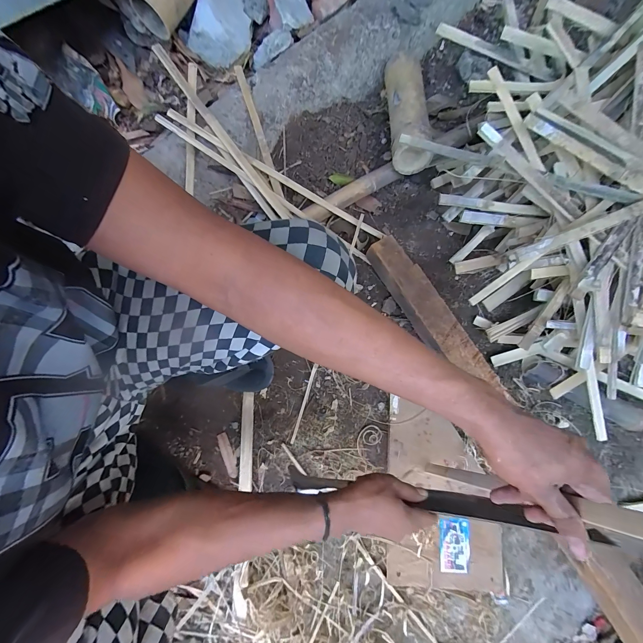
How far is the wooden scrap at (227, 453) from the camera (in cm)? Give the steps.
Endpoints: (219, 433), (236, 478)
Physical span ≈ 9.7 cm
Span in the image = √((236 − 219)² + (478 − 433)²) = 48 px
Focal length ≈ 290 px
Depth = focal length × physical span ÷ span in the image = 290 × 9.7 ÷ 48 = 58.6 cm
